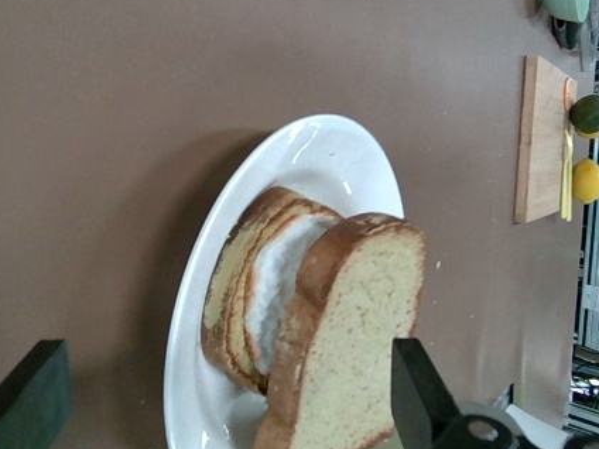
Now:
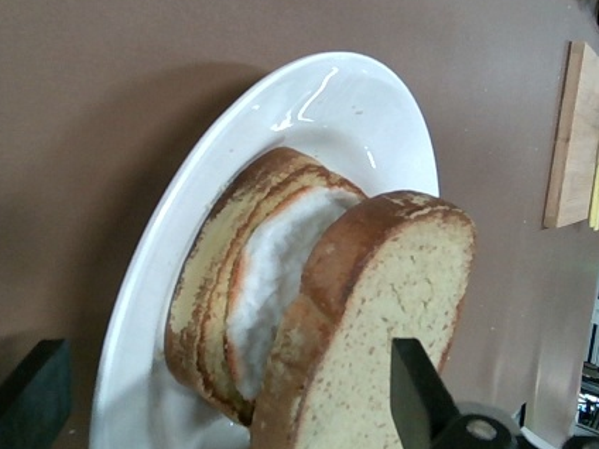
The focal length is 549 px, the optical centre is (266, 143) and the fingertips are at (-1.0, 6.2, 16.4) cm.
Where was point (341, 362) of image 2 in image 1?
[327, 339]
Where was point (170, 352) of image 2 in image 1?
[205, 342]
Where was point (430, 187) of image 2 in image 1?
[394, 204]
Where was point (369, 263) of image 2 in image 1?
[341, 268]
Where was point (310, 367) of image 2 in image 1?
[305, 343]
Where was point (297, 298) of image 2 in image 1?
[293, 296]
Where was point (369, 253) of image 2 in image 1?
[341, 261]
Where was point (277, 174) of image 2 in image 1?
[273, 208]
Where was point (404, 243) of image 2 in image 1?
[367, 252]
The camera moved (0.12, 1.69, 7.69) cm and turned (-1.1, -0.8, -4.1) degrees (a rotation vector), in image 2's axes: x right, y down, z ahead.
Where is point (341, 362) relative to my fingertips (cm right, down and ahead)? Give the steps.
Same point in image 1: (327, 339)
Lens distortion: small
Without the rotation = (327, 339) rotated by (1.1, 0.8, 4.1) degrees = (321, 332)
Disparity in y = 332 - 362 = -30 px
Pixels from centre = 332 - 143 = 189 px
Depth = (focal length × move down - pixels from centre × move ahead) / disparity = (549 × 1.69 - 189 × 7.69) / (-30) = (927.81 - 1453.41) / (-30) = -525.6 / (-30) = 17.5 cm
Right of the camera = (x - centre x) × depth / focal length = (341 - 266) × 17.5 / 549 = 2.4 cm
Down from the camera = (y - centre y) × depth / focal length = (362 - 143) × 17.5 / 549 = 7.0 cm
Offset = (right, down, depth) - fingertips = (2.4, 7.0, 17.5) - (-1.0, 6.2, 16.4) = (3.4, 0.8, 1.1) cm
Between the fingers? maybe
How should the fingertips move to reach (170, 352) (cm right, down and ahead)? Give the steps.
Same point in image 1: (205, 342)
Lens distortion: small
Without the rotation = (205, 342) rotated by (1.1, 0.8, 4.1) degrees = (200, 325)
Disparity in x = 200 - 170 = 30 px
Pixels from centre = 200 - 266 = -66 px
Depth = (focal length × move right - pixels from centre × move ahead) / disparity = (549 × 0.12 - (-66) × 7.69) / 30 = (65.88 - (-507.54)) / 30 = 573.42 / 30 = 19.1 cm
Right of the camera = (x - centre x) × depth / focal length = (170 - 266) × 19.1 / 549 = -3.3 cm
Down from the camera = (y - centre y) × depth / focal length = (352 - 143) × 19.1 / 549 = 7.3 cm
Offset = (right, down, depth) - fingertips = (-3.3, 7.3, 19.1) - (-1.0, 6.2, 16.4) = (-2.3, 1.1, 2.7) cm
Between the fingers? no
